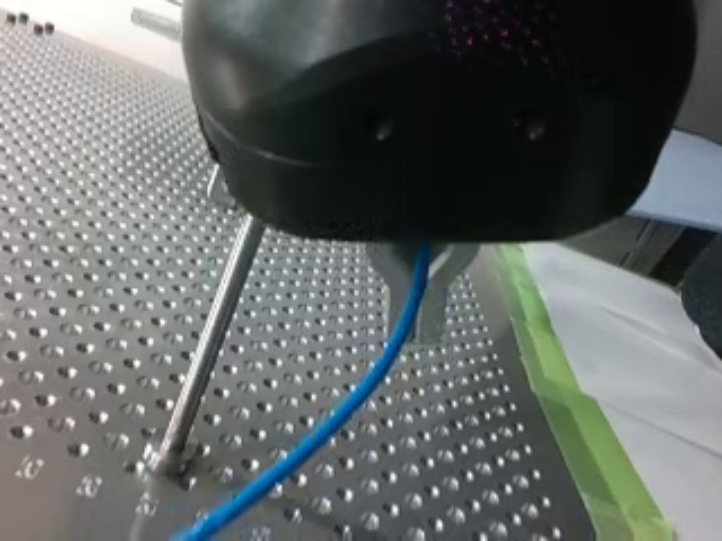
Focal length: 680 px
The distance from the camera to the plain post @ <208, 348> is 23 centimetres.
The estimated depth of the spot at pixel <258, 361> from the camera is 33 centimetres.
Of the pair the spot at pixel <531, 456> and the spot at pixel <113, 190>, the one farther out is the spot at pixel <113, 190>.
